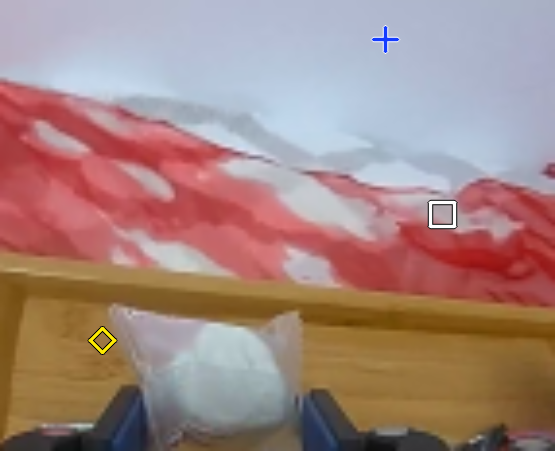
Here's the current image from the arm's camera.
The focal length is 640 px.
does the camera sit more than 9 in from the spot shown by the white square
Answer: yes
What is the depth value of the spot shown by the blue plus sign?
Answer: 20.6 in
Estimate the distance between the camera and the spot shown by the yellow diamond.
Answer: 10.9 in
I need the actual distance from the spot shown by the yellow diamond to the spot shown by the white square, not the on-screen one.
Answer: 10.7 in
